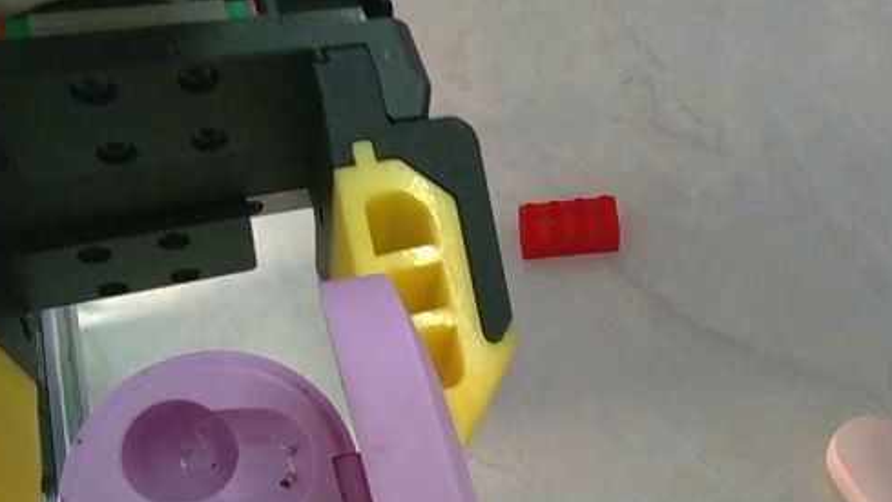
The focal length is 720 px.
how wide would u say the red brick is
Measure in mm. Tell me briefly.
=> About 36 millimeters across.
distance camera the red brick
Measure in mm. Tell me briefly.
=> The depth is 460 millimeters.
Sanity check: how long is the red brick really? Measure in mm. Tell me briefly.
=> Estimated 64 millimeters.
